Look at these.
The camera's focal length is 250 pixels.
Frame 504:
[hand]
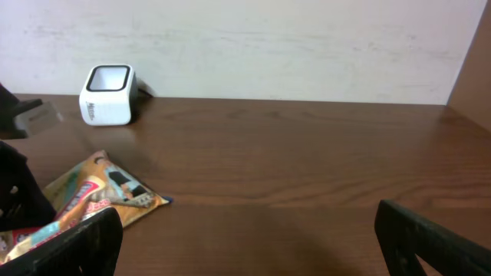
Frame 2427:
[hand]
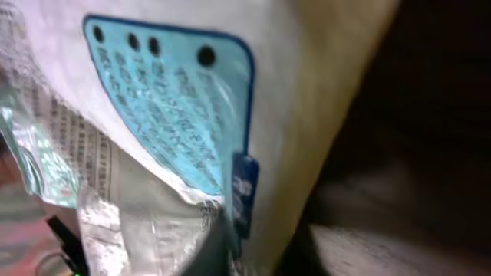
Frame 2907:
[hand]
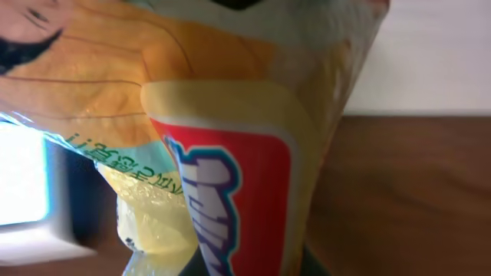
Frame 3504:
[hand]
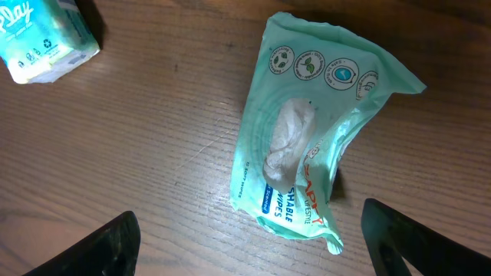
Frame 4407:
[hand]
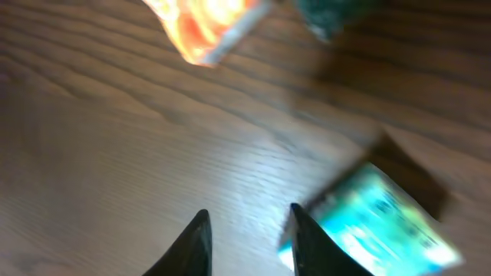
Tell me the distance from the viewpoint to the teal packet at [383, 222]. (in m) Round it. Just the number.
0.12

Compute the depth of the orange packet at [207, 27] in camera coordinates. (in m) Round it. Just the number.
0.12

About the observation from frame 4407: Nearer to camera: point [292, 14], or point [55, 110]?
point [292, 14]

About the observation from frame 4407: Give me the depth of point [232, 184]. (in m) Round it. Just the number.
0.17

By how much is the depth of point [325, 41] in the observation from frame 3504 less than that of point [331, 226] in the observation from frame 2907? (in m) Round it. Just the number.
0.13

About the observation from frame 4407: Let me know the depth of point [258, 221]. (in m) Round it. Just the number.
0.17

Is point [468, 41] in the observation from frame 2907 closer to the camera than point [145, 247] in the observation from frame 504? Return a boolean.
false

